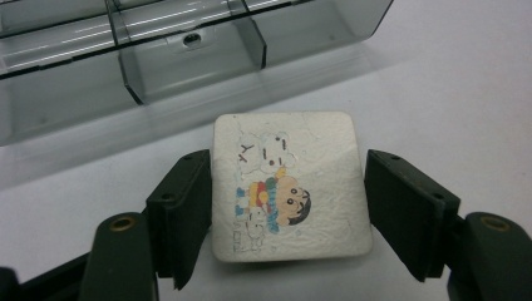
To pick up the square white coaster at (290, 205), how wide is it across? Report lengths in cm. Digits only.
5.1
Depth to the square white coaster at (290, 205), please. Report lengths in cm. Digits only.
9.1
